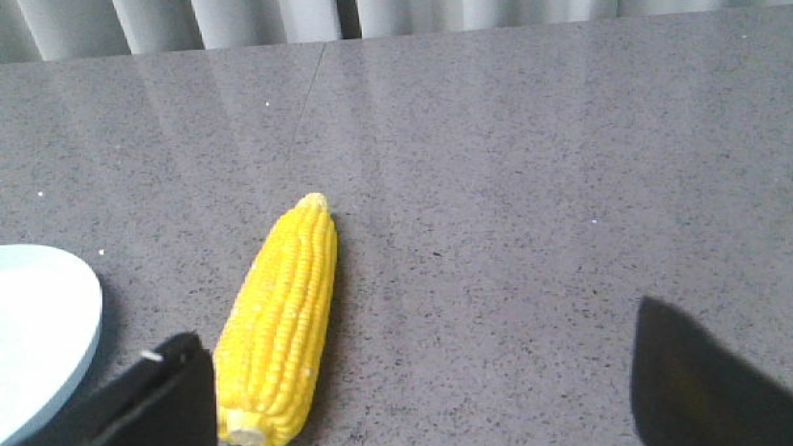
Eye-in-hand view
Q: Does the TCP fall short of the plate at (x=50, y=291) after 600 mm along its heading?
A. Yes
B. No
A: B
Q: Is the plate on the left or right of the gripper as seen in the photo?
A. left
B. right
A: A
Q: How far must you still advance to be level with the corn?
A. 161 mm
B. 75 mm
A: A
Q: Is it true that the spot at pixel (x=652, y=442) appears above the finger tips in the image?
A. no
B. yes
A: A
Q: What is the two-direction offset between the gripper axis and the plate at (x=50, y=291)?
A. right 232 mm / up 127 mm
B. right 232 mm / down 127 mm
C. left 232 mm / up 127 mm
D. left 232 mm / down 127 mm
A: D
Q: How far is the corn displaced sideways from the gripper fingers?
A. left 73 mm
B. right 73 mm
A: A
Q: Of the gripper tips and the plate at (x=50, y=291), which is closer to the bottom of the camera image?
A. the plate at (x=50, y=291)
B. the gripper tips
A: B
